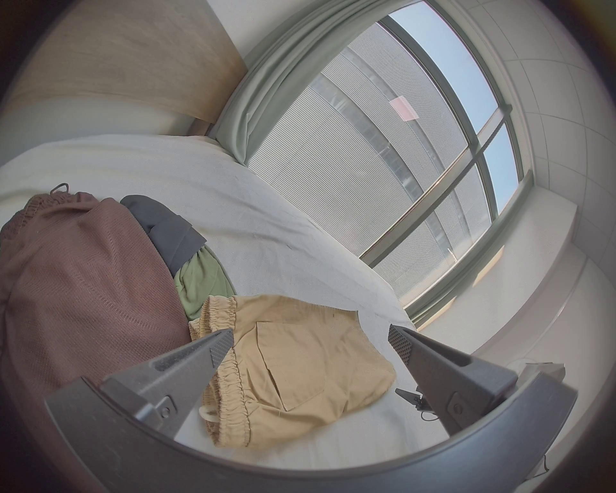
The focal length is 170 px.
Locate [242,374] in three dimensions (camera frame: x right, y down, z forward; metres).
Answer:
(-0.067, 0.132, 0.139)

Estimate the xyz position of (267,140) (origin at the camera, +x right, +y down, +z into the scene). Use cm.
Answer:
(-26.1, -70.0, 95.8)

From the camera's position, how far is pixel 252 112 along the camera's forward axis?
2.429ft

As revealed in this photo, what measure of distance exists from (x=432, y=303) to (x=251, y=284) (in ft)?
6.83

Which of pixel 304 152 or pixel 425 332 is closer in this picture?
pixel 304 152

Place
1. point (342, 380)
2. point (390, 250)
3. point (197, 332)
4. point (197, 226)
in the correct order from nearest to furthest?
point (197, 332) → point (342, 380) → point (197, 226) → point (390, 250)

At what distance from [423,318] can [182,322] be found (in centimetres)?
227.5

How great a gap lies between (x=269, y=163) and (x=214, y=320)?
110.3cm

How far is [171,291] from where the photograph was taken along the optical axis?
161 mm

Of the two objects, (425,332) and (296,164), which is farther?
(425,332)

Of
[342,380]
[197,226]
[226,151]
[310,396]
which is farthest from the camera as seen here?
[226,151]

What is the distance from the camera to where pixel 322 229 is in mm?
1173

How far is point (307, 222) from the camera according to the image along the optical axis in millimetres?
982

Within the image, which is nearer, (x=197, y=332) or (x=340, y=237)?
(x=197, y=332)

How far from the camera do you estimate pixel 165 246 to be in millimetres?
179

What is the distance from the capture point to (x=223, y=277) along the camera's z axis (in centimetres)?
24.8

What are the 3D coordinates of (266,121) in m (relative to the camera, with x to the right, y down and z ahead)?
(-0.243, -0.736, 0.819)

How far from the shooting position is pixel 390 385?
0.34 m

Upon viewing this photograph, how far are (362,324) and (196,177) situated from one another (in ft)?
2.35

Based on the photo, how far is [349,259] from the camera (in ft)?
3.47

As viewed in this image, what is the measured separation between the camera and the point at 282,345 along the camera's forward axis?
0.746 feet

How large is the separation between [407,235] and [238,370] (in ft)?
5.03

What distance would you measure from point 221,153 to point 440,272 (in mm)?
2378
